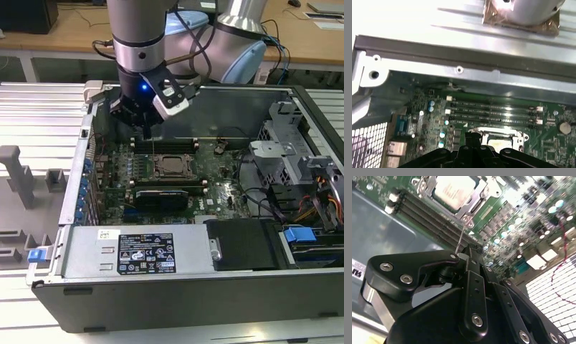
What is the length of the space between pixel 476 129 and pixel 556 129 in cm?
14.0

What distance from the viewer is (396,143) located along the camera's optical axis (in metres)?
0.187

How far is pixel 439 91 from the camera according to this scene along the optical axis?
0.231 metres

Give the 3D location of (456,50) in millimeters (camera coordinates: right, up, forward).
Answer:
(-4, 22, 86)

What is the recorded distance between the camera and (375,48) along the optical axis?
82 mm

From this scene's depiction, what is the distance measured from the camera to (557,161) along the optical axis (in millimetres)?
230

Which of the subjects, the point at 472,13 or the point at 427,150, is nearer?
the point at 427,150

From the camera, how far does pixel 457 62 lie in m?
0.086

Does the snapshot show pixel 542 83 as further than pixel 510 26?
No

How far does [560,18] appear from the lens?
0.296m

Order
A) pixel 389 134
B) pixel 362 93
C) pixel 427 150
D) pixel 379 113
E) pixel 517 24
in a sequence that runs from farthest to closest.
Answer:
pixel 517 24, pixel 427 150, pixel 389 134, pixel 379 113, pixel 362 93

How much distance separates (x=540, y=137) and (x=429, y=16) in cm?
30.1

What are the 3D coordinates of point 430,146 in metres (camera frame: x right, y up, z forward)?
(-0.051, -0.096, 0.217)

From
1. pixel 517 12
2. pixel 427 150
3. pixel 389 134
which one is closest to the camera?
pixel 389 134

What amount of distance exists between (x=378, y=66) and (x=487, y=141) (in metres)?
0.191

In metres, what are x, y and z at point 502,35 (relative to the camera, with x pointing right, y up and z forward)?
(0.080, 0.103, 0.282)

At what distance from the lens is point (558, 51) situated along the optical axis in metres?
0.286

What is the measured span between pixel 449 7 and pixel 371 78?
25.0 cm

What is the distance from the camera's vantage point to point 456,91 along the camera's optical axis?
22.8 cm

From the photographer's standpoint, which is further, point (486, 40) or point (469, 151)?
point (486, 40)

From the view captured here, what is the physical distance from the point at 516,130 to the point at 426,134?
5.77 inches

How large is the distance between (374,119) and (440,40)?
177mm

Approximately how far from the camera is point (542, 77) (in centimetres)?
8.9
